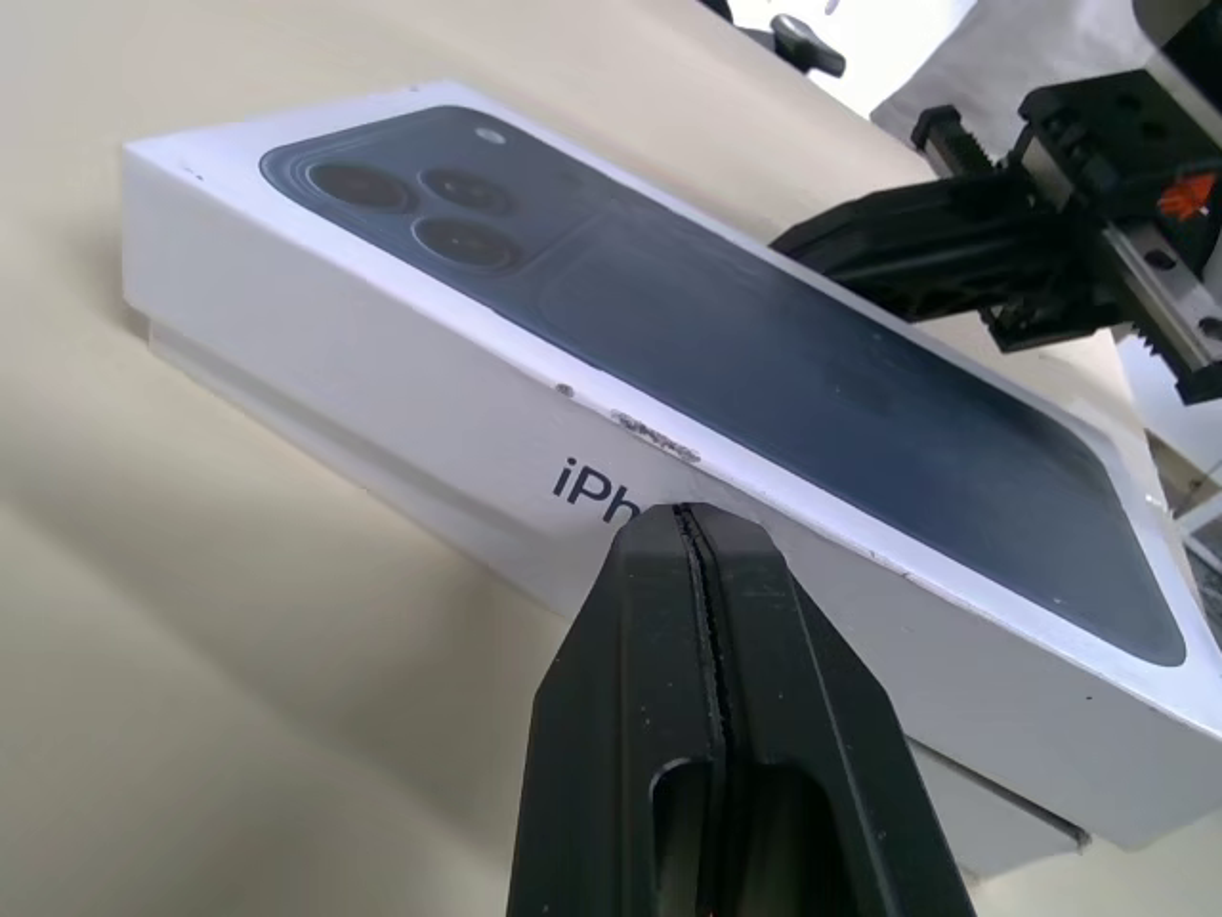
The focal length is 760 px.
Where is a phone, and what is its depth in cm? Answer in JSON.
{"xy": [579, 258], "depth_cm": 12.8}
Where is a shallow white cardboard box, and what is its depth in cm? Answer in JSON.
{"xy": [384, 371], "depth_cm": 10.5}
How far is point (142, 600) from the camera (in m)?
0.102
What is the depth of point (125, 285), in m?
0.115
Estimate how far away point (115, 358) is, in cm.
12.7
